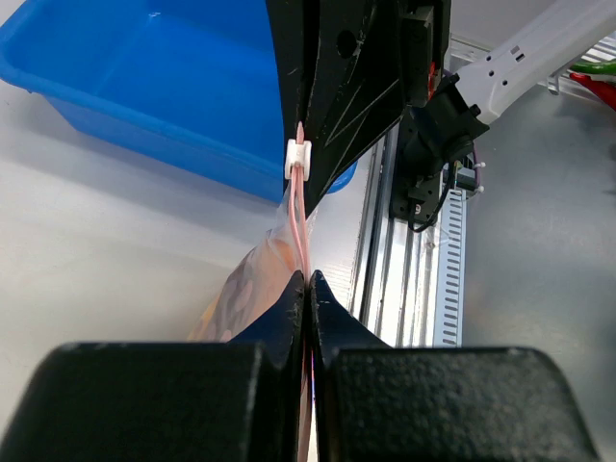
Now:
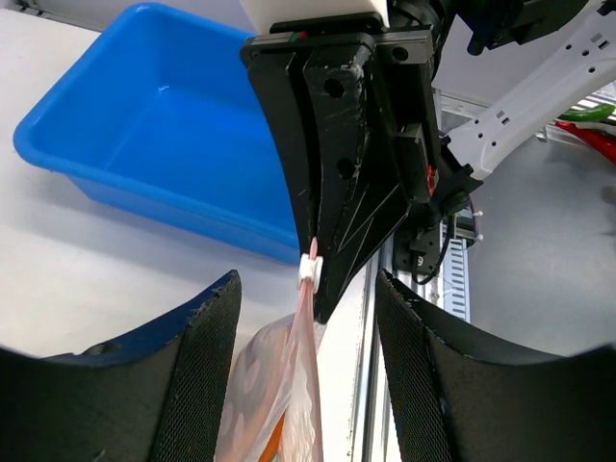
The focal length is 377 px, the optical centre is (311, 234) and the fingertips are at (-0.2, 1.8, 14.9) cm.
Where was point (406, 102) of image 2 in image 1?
out of view
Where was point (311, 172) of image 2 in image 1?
[306, 48]
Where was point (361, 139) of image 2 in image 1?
[368, 9]
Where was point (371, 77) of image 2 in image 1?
out of view
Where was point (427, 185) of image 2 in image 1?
[427, 85]
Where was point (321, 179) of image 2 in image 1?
[317, 56]
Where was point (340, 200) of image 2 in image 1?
[335, 83]
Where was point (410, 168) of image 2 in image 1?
[413, 63]
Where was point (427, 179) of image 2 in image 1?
[428, 78]
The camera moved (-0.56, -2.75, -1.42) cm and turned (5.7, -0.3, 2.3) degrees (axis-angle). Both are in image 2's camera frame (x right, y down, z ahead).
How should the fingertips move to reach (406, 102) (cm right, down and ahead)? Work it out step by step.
In image 1: out of view, so can't triangulate
Depth ≈ 16.7 cm
Right of the camera = (x - centre x) * depth / focal length = (406 - 311) * 16.7 / 377 = 4.2 cm
Down from the camera = (y - centre y) * depth / focal length = (102 - 234) * 16.7 / 377 = -5.8 cm
Offset = (right, down, depth) - fingertips = (4.2, -5.8, 16.7) - (-0.2, 1.8, 14.9) = (4.4, -7.6, 1.8) cm
Would closing now pinch that exact spot? no
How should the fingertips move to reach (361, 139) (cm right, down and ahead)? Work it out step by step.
In image 1: (368, 9)
Lens distortion: small
Without the rotation = (368, 9) rotated by (-5.7, 0.3, -2.3) degrees = (359, 55)
Disparity in y = 55 - 139 = -84 px
Pixels from centre = 55 - 234 = -179 px
Depth = (focal length * move down - pixels from centre * move ahead) / disparity = (377 * (-2.75) - (-179) * (-1.42)) / (-84) = (-1036.75 - 254.18) / (-84) = -1290.93 / (-84) = 15.4 cm
Right of the camera = (x - centre x) * depth / focal length = (361 - 311) * 15.4 / 377 = 2.0 cm
Down from the camera = (y - centre y) * depth / focal length = (139 - 234) * 15.4 / 377 = -3.9 cm
Offset = (right, down, depth) - fingertips = (2.0, -3.9, 15.4) - (-0.2, 1.8, 14.9) = (2.2, -5.7, 0.5) cm
Would closing now pinch that exact spot? no
